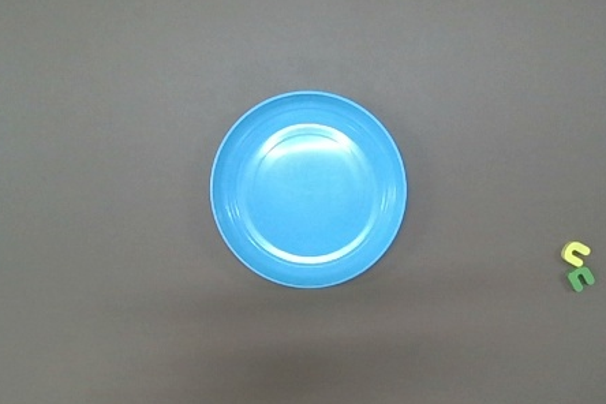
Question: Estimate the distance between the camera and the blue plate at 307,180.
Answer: 54.7 centimeters.

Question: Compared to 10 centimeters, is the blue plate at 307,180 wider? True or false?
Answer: True.

